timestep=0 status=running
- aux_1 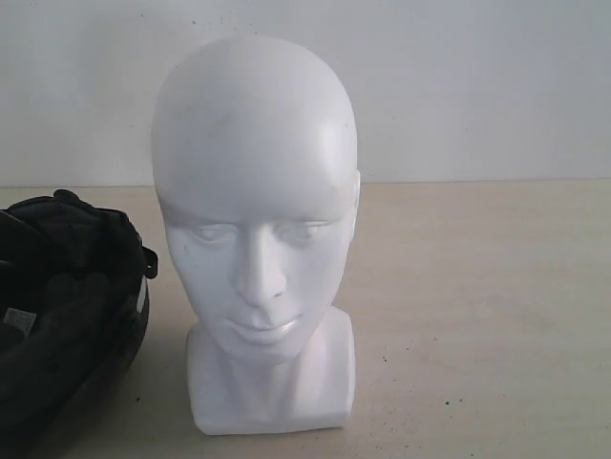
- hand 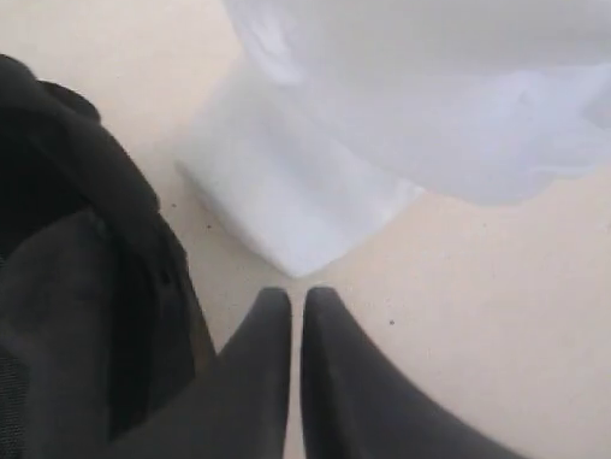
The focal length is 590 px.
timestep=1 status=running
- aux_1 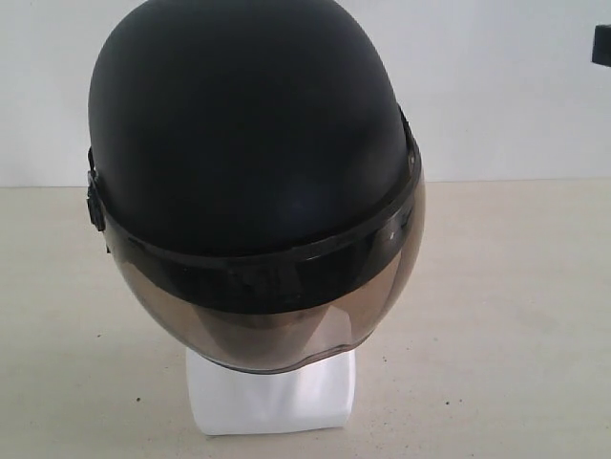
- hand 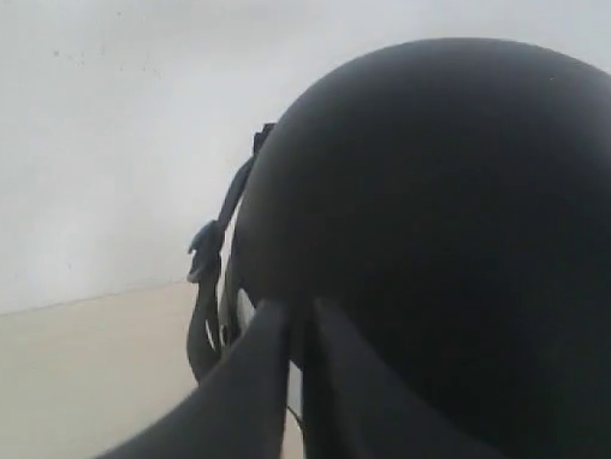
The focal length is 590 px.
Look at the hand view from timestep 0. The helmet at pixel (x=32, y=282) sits twenty-seven centimetres from the camera.
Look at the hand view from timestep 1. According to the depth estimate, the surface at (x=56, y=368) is sixty-one centimetres from the camera.
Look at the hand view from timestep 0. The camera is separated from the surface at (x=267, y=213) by thirty-nine centimetres.
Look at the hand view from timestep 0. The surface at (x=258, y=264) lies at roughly forty-one centimetres from the camera.
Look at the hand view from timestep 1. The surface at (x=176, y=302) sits seventy-two centimetres from the camera.
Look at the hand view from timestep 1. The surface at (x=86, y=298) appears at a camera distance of seventy centimetres.
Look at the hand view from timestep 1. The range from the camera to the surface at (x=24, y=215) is sixty-two centimetres.
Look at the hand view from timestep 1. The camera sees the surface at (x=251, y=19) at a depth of sixty centimetres.
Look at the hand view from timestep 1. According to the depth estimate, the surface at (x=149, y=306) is seventy-one centimetres from the camera.
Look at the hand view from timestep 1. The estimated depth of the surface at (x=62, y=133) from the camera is fifty-nine centimetres.
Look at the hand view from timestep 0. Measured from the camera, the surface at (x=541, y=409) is forty-one centimetres away.
